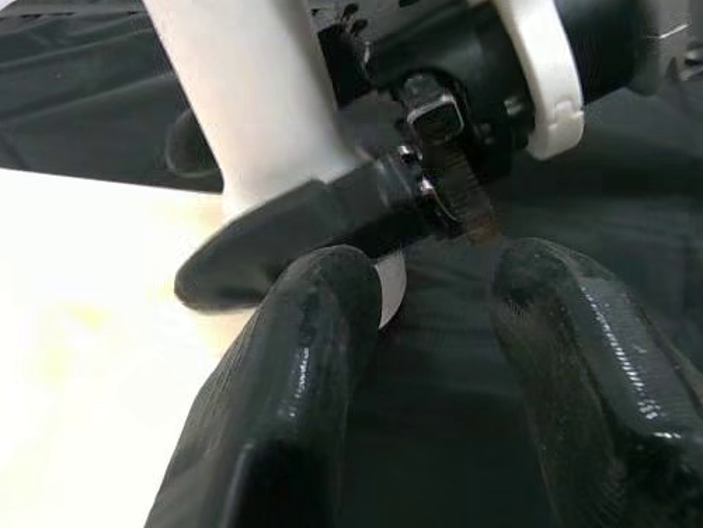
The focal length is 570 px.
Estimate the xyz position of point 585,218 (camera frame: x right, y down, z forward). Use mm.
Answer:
(89, -17, 212)

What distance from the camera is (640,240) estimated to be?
0.199 metres

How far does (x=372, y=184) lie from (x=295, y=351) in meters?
0.072

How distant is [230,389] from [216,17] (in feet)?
0.293

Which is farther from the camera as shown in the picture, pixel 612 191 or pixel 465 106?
pixel 612 191

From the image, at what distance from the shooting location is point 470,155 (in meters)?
0.137

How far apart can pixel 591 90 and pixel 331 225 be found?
7.6cm

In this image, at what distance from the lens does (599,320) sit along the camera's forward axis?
66 millimetres

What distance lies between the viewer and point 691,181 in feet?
0.692

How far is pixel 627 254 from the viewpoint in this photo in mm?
196

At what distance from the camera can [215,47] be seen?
0.408 ft

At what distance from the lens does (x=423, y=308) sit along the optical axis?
0.646 feet

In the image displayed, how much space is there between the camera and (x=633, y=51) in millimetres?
137

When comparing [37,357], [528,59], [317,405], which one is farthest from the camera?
[37,357]

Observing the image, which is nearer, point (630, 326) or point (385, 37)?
point (630, 326)

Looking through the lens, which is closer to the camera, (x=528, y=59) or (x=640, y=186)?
(x=528, y=59)

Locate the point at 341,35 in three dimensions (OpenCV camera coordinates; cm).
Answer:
(-0.3, -5.9, 14.4)

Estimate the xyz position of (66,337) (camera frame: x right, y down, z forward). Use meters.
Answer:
(-0.099, 0.025, 0.203)

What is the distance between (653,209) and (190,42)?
17.2 cm

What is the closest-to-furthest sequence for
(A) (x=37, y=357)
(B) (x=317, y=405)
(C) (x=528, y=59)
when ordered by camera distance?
(B) (x=317, y=405)
(C) (x=528, y=59)
(A) (x=37, y=357)

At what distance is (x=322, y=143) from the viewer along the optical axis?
0.138 m

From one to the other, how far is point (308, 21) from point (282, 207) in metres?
0.044

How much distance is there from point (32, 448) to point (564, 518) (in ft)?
0.531
